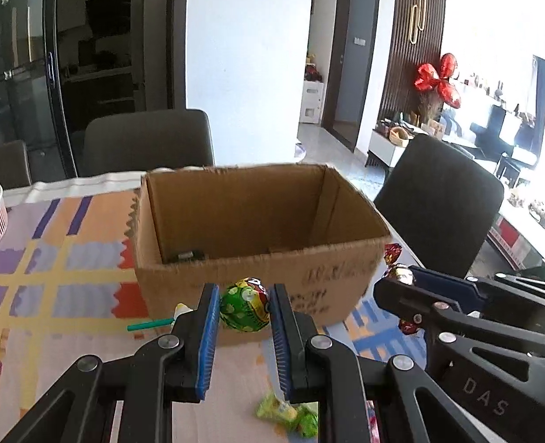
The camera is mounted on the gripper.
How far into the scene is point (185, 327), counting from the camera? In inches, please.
Around 3.3 inches.
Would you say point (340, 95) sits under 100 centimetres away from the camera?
No.
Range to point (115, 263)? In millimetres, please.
Around 357 millimetres.
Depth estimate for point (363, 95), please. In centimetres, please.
Around 246.8 centimetres.
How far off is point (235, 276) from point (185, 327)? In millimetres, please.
Around 120 millimetres.
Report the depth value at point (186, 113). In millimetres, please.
Around 680 millimetres.
